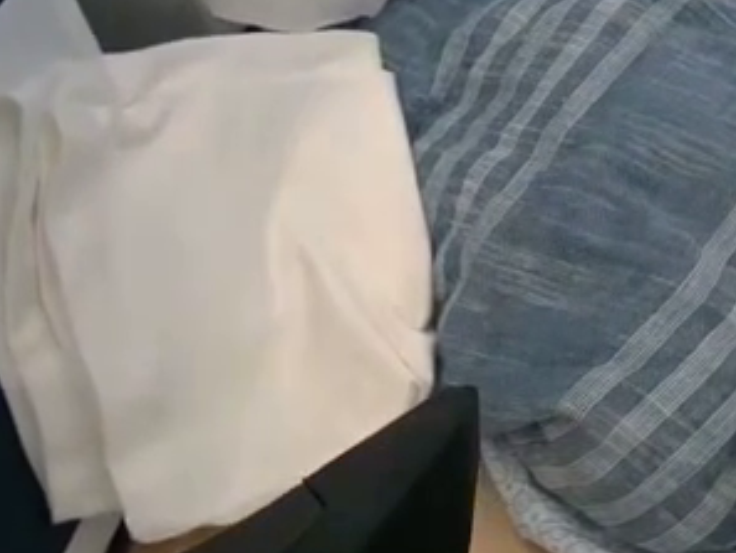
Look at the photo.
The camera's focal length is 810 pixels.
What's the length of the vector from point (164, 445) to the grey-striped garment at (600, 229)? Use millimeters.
135

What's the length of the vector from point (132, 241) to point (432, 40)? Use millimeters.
131

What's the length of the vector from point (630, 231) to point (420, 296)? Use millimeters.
70

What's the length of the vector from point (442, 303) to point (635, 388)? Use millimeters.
71

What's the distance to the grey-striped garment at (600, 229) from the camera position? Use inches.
8.9

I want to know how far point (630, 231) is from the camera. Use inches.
8.8

